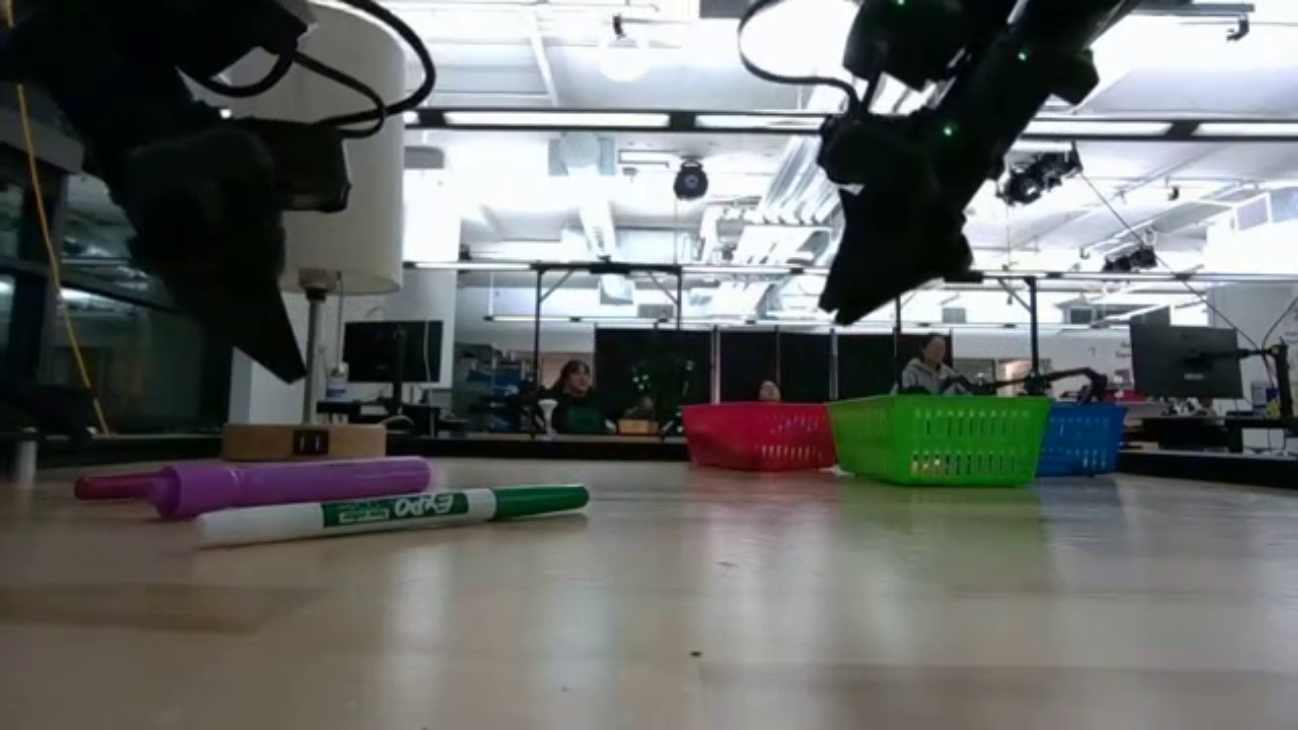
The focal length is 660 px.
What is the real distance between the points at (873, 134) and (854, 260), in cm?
8.5
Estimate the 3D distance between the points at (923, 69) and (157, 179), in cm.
43.5
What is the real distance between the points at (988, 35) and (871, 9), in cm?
7.6
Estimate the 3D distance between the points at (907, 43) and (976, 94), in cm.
5.6
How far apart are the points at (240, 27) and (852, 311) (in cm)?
40.2
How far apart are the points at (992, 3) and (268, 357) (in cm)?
48.0
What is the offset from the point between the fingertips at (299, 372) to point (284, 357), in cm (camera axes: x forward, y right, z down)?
-0.8, -0.4, -0.8
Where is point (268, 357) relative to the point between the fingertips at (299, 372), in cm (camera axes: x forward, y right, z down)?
-1.2, -1.0, -0.8
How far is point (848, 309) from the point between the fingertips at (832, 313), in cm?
1.9
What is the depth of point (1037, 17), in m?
0.420
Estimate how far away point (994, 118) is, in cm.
41.2
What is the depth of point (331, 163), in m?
0.363
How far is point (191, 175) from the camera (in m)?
0.269
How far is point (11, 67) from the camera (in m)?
0.333
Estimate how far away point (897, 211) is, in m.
0.404
